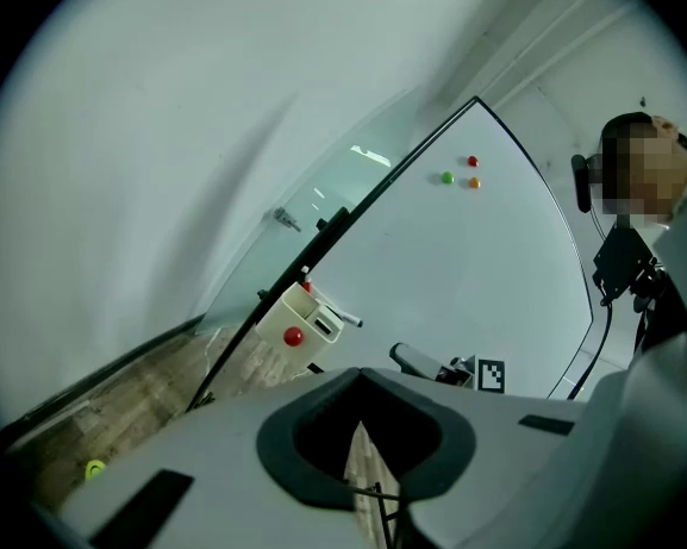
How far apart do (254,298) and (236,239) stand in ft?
2.249

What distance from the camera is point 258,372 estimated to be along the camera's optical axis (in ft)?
4.035

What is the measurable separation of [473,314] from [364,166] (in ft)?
4.438

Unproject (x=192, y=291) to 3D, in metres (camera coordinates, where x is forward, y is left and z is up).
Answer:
(0.826, 0.823, -0.087)

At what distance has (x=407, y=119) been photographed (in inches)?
46.92

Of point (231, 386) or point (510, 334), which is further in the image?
point (231, 386)

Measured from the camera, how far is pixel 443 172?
357 mm

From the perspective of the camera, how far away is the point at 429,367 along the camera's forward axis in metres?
0.234

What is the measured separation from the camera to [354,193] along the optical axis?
4.946 ft

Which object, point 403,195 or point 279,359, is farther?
point 279,359

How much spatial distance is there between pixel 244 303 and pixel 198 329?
0.405 metres

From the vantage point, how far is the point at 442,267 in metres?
0.376

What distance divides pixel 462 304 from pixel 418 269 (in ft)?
0.493

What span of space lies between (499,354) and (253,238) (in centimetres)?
122.6

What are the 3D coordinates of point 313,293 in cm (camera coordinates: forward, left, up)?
(38.2, 6.4, -4.1)

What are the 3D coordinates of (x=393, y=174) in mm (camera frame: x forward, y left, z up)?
(359, -108, 222)

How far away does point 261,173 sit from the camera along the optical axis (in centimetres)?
67.3

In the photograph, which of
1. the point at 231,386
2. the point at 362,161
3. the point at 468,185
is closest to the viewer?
the point at 468,185

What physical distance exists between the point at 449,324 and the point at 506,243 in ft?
0.888

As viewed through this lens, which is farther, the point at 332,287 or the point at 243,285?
the point at 243,285

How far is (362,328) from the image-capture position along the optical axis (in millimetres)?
390

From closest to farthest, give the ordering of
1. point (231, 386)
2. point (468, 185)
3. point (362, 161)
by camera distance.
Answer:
point (468, 185)
point (231, 386)
point (362, 161)

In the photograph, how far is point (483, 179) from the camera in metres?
0.356
